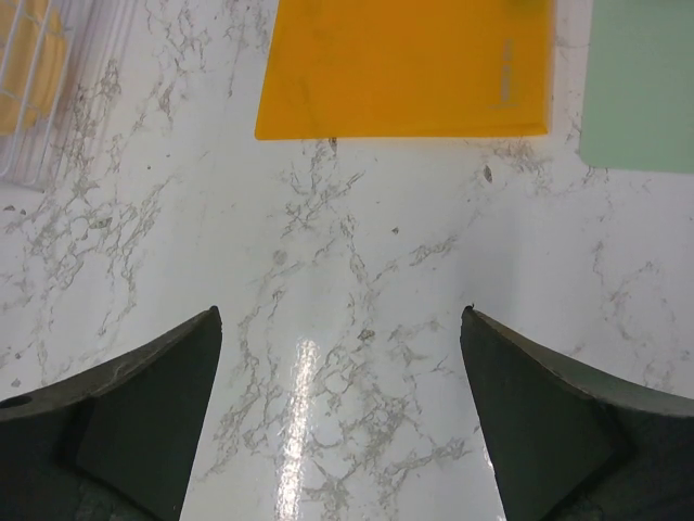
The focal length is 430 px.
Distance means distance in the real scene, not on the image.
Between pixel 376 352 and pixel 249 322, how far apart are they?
0.349ft

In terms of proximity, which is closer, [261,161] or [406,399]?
[406,399]

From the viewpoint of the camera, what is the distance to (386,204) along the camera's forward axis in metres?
0.33

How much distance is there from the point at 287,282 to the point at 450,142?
16.9 centimetres

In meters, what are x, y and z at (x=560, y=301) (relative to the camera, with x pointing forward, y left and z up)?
(0.286, -0.146, -0.027)

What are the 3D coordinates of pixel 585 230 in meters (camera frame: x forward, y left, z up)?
(0.291, -0.166, 0.021)

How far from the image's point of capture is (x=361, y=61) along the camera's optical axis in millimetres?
364

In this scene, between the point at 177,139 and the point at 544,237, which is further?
the point at 177,139

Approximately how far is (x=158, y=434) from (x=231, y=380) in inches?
9.71

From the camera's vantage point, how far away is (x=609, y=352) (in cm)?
27.1

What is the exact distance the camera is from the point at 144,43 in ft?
1.45

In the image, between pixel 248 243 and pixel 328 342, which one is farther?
pixel 248 243

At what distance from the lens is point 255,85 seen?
392mm

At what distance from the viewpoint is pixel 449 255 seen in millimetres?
312

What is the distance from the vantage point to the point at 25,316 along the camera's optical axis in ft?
1.33

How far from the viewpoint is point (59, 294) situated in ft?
1.32

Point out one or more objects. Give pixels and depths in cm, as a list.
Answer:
- flat orange mat (407, 65): 35.1 cm

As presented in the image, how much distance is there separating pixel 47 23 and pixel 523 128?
46.7cm
